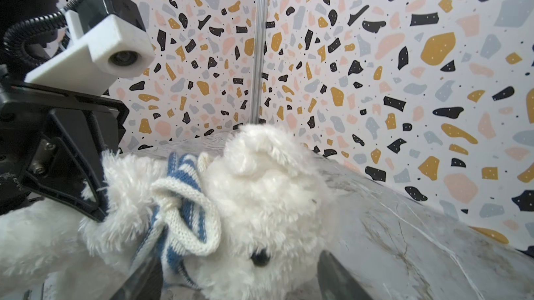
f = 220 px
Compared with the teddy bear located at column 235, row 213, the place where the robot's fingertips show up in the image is lower.
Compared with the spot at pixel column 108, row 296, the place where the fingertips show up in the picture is higher.
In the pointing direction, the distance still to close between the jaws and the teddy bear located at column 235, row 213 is 0.046 metres.
